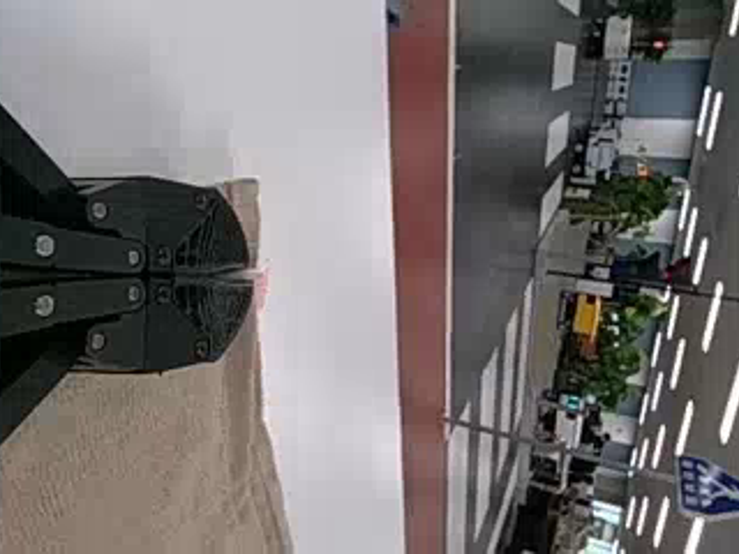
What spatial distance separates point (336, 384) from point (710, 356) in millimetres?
9257

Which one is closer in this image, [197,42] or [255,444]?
[197,42]

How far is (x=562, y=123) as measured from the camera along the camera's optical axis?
22.645 feet

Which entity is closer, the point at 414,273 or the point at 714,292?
the point at 414,273

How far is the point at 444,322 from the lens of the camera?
3.362 metres

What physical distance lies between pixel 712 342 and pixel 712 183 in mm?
3821

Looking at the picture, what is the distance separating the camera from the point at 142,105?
0.213m

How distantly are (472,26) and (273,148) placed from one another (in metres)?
3.212

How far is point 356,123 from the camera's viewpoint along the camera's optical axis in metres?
0.360

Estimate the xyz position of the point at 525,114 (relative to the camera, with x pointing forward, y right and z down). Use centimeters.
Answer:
(473.0, 152.0, -158.7)

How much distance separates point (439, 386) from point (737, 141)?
792.1 cm

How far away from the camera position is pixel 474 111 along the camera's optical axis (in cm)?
335.7

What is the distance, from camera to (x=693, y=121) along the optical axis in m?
12.563

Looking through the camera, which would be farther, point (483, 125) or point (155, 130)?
point (483, 125)

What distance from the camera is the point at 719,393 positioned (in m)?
6.673

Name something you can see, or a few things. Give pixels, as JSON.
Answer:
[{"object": "towel", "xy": [148, 462]}]

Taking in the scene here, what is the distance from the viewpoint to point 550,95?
5870 mm

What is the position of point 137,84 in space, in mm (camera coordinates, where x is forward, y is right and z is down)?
(211, -93, -78)
